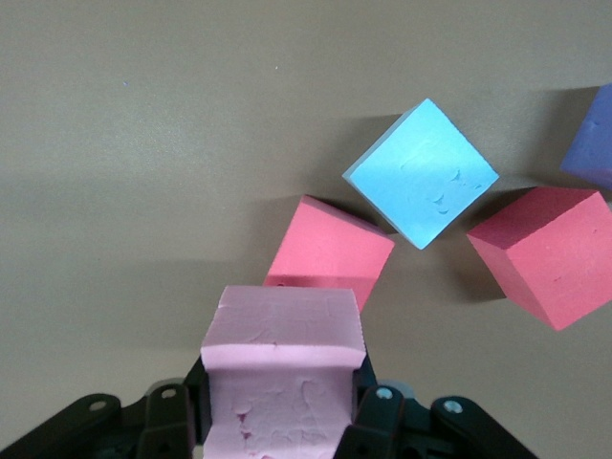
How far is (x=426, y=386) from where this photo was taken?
11.49 inches

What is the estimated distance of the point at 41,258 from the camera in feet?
0.92

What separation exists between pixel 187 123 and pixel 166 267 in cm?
10.7

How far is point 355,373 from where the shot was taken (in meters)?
0.13

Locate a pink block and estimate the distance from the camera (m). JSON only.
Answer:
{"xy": [284, 378], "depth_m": 0.129}

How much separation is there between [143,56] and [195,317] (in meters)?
0.19

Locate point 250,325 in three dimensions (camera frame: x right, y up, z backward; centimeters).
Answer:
(-2.2, -3.5, -14.0)

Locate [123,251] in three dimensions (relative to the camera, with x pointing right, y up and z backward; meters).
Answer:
(-0.140, -0.014, -0.279)

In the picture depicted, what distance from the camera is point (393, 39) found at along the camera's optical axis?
24.9 centimetres

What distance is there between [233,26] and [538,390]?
35.5cm

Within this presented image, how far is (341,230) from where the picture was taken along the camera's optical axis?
0.696 ft

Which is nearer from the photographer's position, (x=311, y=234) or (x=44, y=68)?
(x=311, y=234)

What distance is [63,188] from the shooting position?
27.2cm

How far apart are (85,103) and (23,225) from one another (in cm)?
10.4

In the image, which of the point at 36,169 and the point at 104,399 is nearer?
the point at 104,399

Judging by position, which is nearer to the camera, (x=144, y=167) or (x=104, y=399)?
(x=104, y=399)

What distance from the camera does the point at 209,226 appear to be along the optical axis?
0.899 feet

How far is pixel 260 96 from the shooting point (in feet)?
0.84
